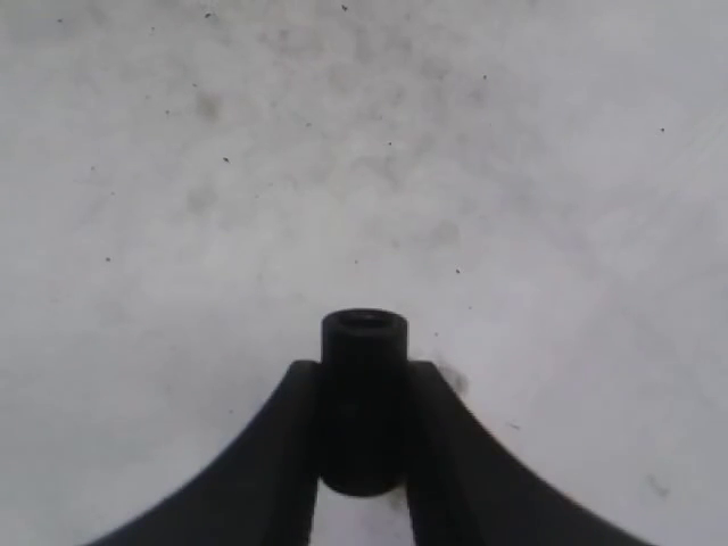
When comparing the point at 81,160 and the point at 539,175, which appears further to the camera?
the point at 539,175

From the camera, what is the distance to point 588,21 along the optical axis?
9.28 inches

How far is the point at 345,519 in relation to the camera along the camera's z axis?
7.39 inches

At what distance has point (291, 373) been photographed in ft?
0.354

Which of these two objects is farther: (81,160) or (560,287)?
(560,287)

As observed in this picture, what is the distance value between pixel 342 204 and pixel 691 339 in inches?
5.94

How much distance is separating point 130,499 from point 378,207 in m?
0.124

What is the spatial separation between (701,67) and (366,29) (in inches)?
5.94

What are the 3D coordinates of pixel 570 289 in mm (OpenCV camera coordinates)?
(80, 16, 217)

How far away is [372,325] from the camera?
0.114 meters

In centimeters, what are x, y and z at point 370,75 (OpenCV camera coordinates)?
(0.2, -6.4, 20.9)

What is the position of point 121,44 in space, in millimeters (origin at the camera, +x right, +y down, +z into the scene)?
(-81, -68, 189)

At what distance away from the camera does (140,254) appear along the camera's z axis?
0.601ft

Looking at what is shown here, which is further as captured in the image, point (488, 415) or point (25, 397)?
point (488, 415)

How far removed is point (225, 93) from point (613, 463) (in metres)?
0.196

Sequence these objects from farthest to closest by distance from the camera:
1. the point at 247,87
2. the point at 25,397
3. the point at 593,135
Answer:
1. the point at 593,135
2. the point at 247,87
3. the point at 25,397

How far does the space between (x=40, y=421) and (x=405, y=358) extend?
12.6 centimetres

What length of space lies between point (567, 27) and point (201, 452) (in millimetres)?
213

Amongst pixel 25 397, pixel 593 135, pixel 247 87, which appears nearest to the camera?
pixel 25 397

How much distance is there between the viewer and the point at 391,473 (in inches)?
4.22

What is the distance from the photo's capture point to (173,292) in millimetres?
184

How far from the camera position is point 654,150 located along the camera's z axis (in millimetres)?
235

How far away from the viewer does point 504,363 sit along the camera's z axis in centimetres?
20.7
